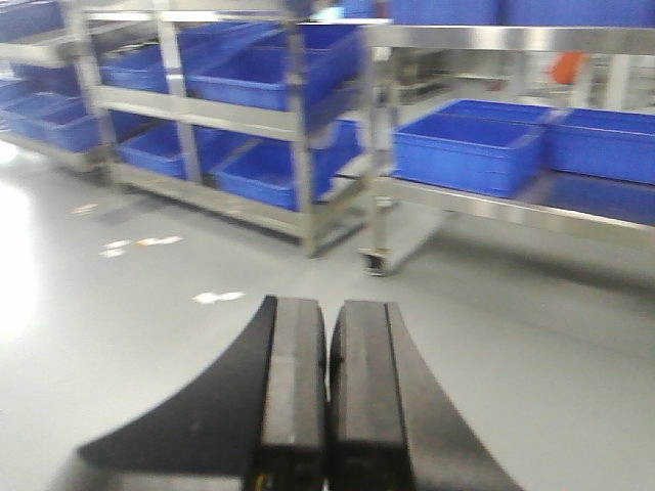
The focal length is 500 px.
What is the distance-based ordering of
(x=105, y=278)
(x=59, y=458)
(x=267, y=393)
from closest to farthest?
(x=267, y=393) < (x=59, y=458) < (x=105, y=278)

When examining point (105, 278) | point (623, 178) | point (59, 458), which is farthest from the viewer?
point (105, 278)

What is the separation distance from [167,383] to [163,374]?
2.6 centimetres

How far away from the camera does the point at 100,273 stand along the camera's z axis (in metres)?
2.039

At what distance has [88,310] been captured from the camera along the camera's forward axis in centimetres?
179.9

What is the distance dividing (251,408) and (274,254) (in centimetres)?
194.9

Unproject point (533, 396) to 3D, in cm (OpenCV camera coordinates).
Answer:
(56.3, 44.9, 132.2)

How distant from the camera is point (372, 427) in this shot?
8.0 centimetres

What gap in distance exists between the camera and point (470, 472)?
6.9cm

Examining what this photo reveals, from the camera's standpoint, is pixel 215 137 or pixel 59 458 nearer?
pixel 59 458

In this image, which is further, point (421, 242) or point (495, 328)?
point (421, 242)

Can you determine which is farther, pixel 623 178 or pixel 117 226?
pixel 117 226

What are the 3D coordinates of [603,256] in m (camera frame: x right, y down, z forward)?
(1.061, 0.122, 1.888)

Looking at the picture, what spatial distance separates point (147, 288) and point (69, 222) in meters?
0.896

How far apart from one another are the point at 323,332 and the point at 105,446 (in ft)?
0.168

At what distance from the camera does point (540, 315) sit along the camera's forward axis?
5.230 ft

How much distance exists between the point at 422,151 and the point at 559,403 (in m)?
0.864

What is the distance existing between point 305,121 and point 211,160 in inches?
25.81

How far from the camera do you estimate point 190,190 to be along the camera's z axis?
233.4 centimetres

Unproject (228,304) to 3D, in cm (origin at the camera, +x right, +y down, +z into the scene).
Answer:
(-30.1, 28.0, 174.2)

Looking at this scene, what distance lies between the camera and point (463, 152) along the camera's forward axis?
1614 mm

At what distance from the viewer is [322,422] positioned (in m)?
0.082

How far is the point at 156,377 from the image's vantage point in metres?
1.429
